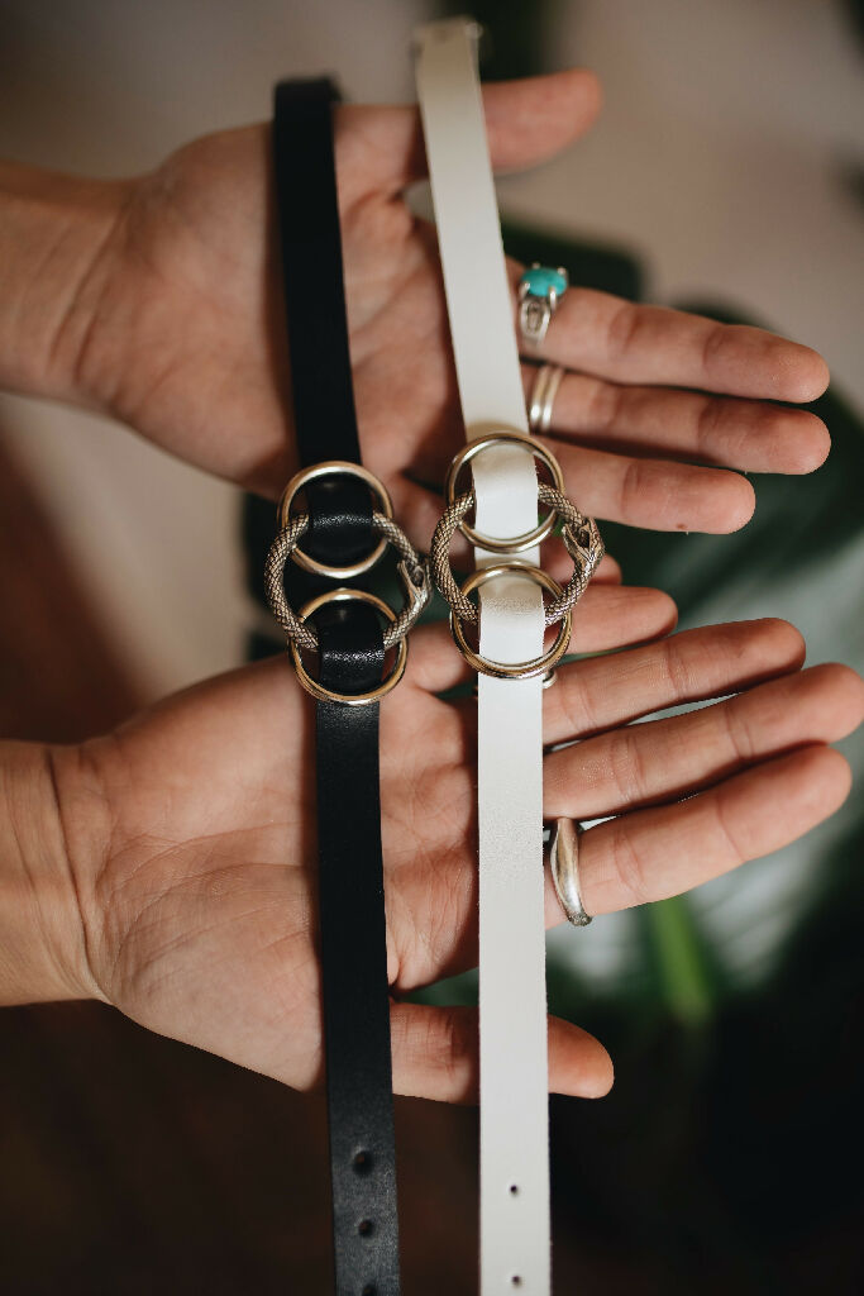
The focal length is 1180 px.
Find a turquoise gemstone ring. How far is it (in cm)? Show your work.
Position in the image: (539, 300)
Edge pixels: (529, 343), (549, 266)
Apparent size = √((549 − 529)² + (343 − 266)²) = 80 px
True size ≈ 2.1 cm
Distance = focal length × true size / apparent size = 1180 × 2.1 / 80 = 31.0 cm
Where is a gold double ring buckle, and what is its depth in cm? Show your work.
Position in the image: (562, 598)
Edge pixels: (514, 679), (516, 434)
Apparent size = √((516 − 514)² + (679 − 434)²) = 245 px
True size ≈ 5.5 cm
Distance = focal length × true size / apparent size = 1180 × 5.5 / 245 = 26.5 cm
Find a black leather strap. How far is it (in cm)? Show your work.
Position in the image: (316, 317)
Edge pixels: (297, 84), (339, 565)
Apparent size = √((339 − 297)² + (565 − 84)²) = 483 px
True size ≈ 11.9 cm
Distance = focal length × true size / apparent size = 1180 × 11.9 / 483 = 29.1 cm
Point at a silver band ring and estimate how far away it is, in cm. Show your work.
Position in the image: (568, 870)
Edge pixels: (561, 819), (574, 925)
Apparent size = √((574 − 561)² + (925 − 819)²) = 107 px
True size ≈ 2.3 cm
Distance = focal length × true size / apparent size = 1180 × 2.3 / 107 = 25.4 cm
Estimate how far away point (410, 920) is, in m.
0.268
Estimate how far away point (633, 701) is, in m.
0.270
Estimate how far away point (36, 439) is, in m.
0.414
